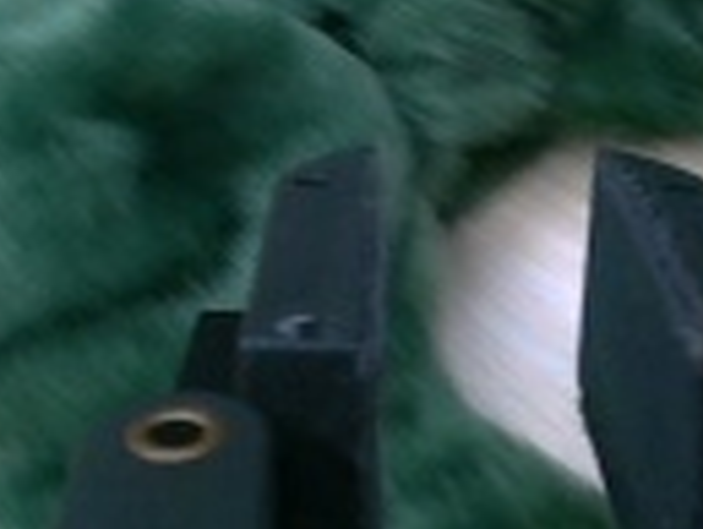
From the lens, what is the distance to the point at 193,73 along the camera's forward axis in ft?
0.46

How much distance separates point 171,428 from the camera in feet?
0.24

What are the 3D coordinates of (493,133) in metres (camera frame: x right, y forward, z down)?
(0.020, 0.166, -0.019)

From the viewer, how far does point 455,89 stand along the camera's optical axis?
0.16 m

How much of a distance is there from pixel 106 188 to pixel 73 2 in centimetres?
2.2

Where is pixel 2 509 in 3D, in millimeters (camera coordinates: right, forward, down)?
(-39, 135, 27)

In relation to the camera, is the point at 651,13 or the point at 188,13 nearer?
the point at 188,13

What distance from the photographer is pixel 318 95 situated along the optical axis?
5.85 inches

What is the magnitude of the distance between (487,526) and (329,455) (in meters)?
0.05

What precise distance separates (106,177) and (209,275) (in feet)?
0.05

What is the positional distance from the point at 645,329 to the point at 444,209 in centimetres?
9.3

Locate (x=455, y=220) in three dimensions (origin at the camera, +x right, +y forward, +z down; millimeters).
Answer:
(16, 179, -7)

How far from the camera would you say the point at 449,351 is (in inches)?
6.69

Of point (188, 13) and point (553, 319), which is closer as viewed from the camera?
point (188, 13)

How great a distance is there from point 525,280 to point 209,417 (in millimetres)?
107

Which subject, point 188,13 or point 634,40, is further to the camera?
point 634,40

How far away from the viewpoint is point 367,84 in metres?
0.15

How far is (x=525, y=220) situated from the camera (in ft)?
0.58

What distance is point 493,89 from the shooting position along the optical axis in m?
0.16

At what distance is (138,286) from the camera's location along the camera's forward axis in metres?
0.13
